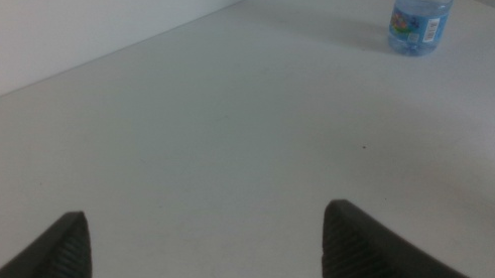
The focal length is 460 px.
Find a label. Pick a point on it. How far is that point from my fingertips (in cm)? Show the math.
Where the fingertips would meet: at (210, 241), depth ≈ 11.9 cm
Label: at (413, 29), depth ≈ 56.6 cm
Forward = object depth − fingertip depth = 56.6 − 11.9 = 44.7 cm
Right of the fingertips ≈ 26.5 cm
Down from the fingertips ≈ -14.6 cm
Total distance = √(forward² + right² + down²) = √(44.7² + 26.5² + (-14.6)²) = 54.0 cm
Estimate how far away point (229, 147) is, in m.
0.50
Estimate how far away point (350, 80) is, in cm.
56.9
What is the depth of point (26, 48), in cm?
59.5
